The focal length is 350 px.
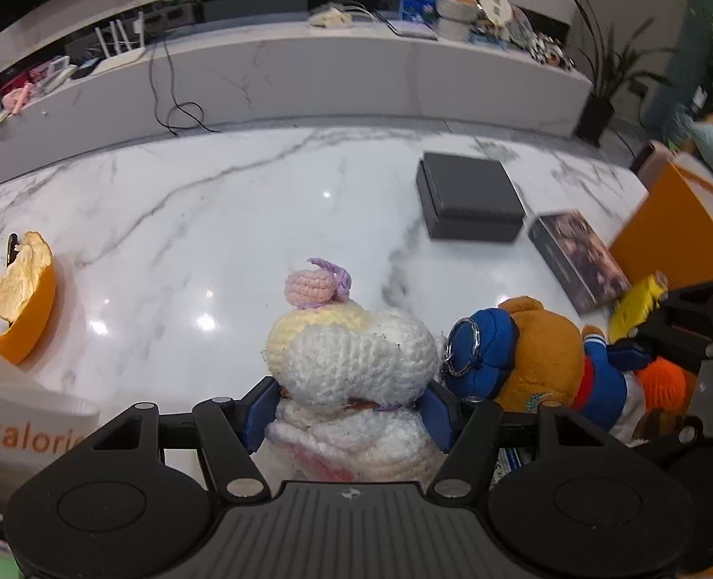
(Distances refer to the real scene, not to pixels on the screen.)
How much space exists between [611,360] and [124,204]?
390mm

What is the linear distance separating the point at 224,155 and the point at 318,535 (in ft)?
1.12

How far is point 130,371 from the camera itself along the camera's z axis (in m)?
0.19

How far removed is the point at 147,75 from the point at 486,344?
1.26 meters

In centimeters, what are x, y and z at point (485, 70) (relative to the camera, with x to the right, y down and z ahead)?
(45.3, -77.1, 101.1)

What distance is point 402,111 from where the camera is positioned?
1.14m

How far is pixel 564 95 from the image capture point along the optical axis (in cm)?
107.7

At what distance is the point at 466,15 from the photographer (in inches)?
35.68

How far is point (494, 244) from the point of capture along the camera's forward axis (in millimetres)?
265

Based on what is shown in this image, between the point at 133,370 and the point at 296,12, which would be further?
the point at 296,12

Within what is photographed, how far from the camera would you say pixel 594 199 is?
32.5 centimetres

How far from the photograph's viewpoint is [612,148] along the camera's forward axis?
129.9 centimetres

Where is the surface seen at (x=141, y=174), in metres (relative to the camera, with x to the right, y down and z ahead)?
(-0.216, -0.118, 0.297)

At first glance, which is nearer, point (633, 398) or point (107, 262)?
point (633, 398)

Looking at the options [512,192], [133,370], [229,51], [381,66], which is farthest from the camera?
[381,66]

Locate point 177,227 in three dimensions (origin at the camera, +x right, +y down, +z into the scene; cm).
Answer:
(-14.2, -5.1, 25.6)

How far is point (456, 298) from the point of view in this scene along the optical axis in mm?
233

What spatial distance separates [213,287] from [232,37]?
1116 millimetres

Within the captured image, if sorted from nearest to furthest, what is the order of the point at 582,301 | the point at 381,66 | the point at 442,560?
the point at 442,560, the point at 582,301, the point at 381,66

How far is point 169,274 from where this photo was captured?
9.03 inches

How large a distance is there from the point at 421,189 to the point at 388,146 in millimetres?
85

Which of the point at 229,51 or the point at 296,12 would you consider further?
the point at 296,12
